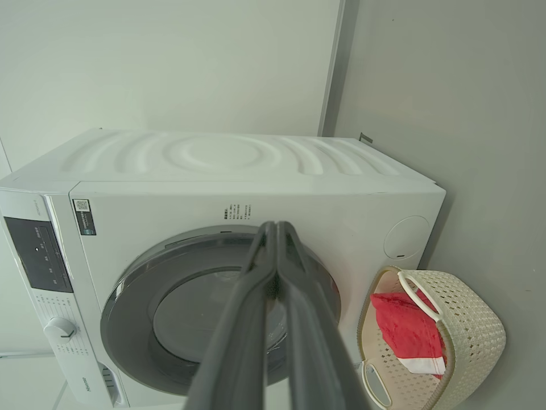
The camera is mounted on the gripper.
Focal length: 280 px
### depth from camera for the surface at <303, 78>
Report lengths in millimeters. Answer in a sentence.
The z-distance from the camera to the surface at <303, 78> is 980 millimeters.

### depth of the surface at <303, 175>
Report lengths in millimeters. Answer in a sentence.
The camera sees the surface at <303, 175> at a depth of 533 millimeters.

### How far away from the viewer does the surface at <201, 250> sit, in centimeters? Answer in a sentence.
Relative to the camera, the surface at <201, 250> sits at a depth of 46.8 centimeters.

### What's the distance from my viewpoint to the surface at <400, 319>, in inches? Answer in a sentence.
In this image, the depth of the surface at <400, 319> is roughly 19.0 inches.

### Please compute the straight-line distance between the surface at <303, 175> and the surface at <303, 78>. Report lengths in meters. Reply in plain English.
Straight-line distance, the surface at <303, 175> to the surface at <303, 78>: 0.583 meters.

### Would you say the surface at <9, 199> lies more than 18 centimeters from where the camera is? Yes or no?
yes

